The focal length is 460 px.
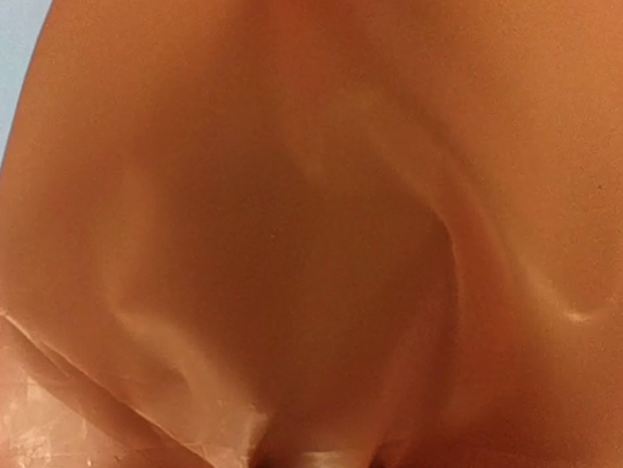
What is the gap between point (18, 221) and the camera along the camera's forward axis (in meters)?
0.091

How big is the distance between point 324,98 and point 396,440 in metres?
0.072

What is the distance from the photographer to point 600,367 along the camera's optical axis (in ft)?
0.304

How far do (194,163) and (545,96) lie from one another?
0.076m

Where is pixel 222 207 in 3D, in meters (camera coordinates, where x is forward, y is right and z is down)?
(0.091, -0.018, -0.005)

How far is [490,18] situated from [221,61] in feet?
0.190

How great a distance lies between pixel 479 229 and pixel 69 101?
3.60 inches

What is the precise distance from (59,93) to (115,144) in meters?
0.019

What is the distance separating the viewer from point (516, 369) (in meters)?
0.091

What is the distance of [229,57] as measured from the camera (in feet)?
0.293

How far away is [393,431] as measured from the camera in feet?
0.296

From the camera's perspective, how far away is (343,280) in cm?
9.0

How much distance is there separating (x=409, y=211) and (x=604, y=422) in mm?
75

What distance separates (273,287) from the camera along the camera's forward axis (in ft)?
0.297

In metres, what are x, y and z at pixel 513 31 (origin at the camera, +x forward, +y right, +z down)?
(0.089, 0.044, -0.045)

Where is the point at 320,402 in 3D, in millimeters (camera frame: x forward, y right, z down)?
(90, 2, 34)

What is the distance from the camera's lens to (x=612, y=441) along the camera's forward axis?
0.308 feet

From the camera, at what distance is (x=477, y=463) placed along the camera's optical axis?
0.093 meters
